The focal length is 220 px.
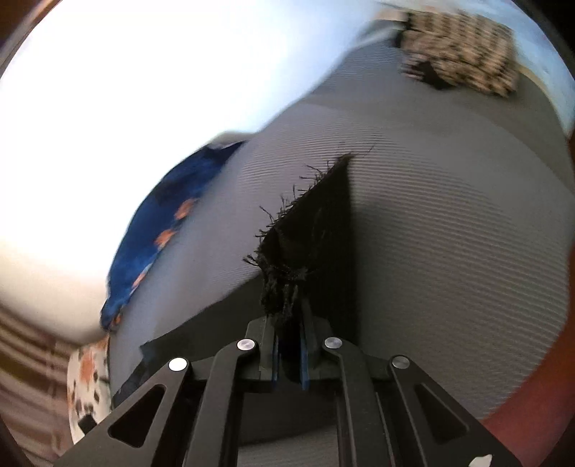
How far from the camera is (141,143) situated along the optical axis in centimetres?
43.5

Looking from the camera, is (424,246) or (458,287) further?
(424,246)

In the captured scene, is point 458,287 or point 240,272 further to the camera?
point 240,272

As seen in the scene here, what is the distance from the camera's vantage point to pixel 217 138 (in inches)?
19.70

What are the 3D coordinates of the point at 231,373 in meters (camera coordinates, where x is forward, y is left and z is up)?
(0.059, 0.018, -0.041)

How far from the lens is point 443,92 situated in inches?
9.70

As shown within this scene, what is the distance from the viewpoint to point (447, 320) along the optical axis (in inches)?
4.75

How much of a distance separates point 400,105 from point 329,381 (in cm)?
37.1

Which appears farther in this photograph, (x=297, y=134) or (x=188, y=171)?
(x=188, y=171)

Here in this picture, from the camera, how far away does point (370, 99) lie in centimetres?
29.8

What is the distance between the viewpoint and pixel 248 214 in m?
0.34

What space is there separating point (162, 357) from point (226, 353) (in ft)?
0.81

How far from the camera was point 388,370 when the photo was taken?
0.06 m

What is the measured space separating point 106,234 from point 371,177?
2.435 feet

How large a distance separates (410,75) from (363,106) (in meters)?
0.19

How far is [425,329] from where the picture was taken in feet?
0.42

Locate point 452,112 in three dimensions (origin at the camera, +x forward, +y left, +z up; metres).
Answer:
(0.215, -0.246, 0.194)
